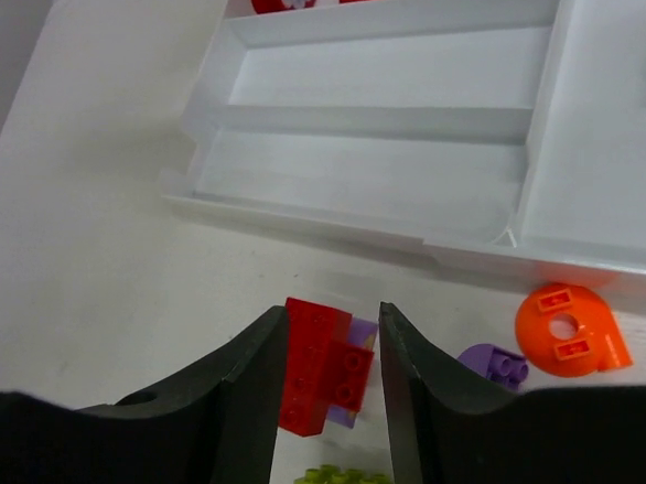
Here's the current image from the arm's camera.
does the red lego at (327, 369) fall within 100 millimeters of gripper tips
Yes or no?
Yes
